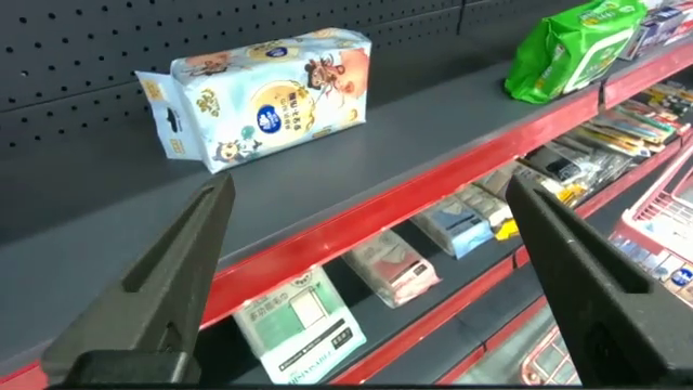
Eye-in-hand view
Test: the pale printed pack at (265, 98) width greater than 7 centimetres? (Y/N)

Y

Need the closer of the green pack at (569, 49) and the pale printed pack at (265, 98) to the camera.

the pale printed pack

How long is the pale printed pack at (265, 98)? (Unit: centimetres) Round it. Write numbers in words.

twenty-six centimetres

